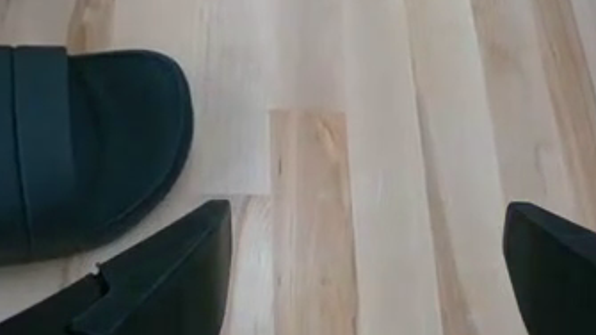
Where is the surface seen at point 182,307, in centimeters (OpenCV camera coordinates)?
(-1.5, 1.9, 8.0)

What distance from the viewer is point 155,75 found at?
289 millimetres

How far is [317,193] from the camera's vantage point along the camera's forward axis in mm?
317

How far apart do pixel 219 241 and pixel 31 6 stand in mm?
282

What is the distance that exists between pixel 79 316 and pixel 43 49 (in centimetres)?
23.0

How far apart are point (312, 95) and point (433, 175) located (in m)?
0.084

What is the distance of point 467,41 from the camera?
36.7cm

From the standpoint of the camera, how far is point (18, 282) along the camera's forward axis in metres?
0.277

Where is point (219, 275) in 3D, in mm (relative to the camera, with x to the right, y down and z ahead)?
(-13, 18, 97)

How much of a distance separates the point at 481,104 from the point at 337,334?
16.6 centimetres

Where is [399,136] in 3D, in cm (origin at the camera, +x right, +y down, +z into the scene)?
(6.0, -1.9, 33.7)

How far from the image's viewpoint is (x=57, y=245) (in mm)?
257

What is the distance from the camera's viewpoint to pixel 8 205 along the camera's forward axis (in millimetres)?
237

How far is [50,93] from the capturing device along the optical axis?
25.3 centimetres

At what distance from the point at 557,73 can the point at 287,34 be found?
0.182 meters

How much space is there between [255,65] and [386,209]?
0.367 ft

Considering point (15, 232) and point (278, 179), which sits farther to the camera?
point (278, 179)

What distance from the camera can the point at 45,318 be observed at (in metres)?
0.065

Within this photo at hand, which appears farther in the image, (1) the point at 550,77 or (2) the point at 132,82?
(1) the point at 550,77

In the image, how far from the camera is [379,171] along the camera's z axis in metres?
0.328

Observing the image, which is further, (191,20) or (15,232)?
(191,20)
